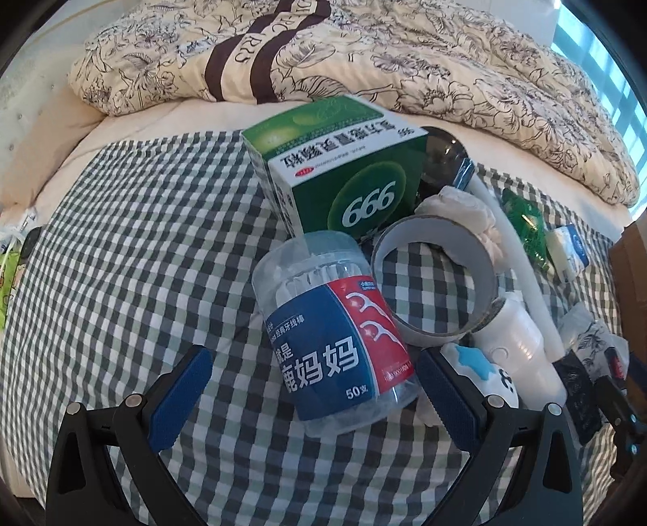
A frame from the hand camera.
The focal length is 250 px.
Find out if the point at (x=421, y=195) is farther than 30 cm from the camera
no
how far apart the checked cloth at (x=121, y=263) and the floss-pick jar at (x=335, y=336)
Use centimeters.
20.2 cm
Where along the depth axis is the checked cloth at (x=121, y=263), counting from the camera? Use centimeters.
17.5 cm
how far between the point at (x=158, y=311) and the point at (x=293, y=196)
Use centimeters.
13.0 cm
